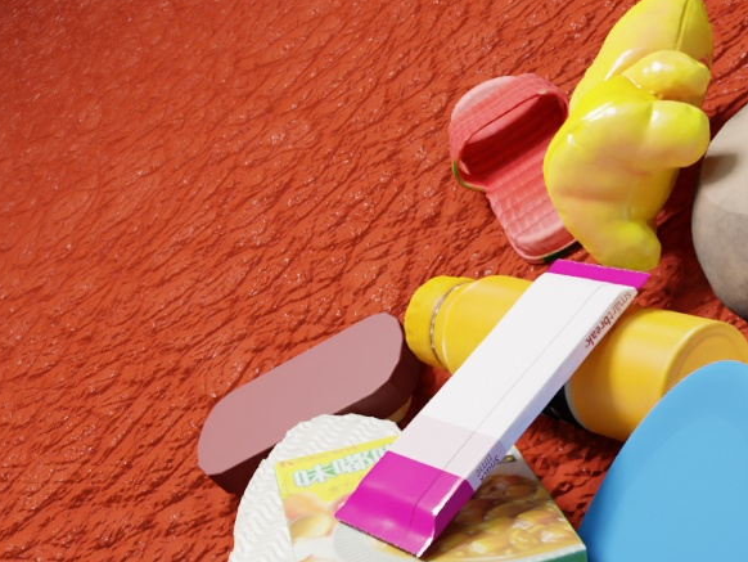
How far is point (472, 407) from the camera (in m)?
0.60
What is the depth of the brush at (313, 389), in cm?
81.7
